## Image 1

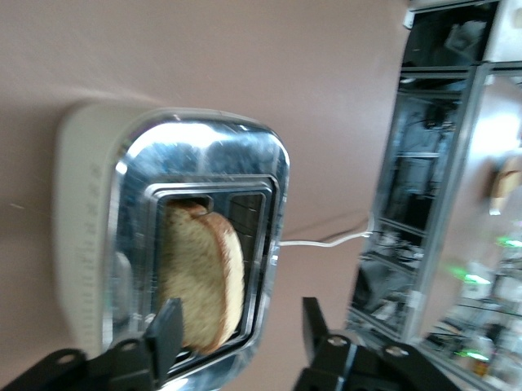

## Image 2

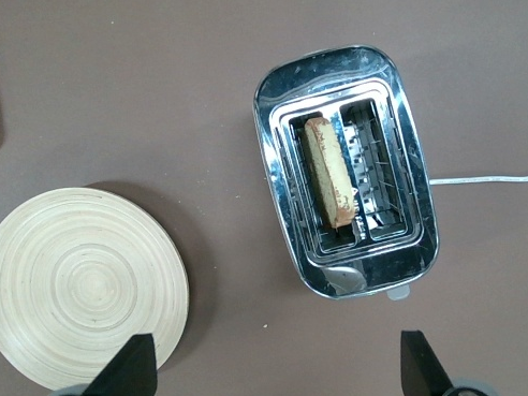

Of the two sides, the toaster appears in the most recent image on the right.
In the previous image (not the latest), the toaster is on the left.
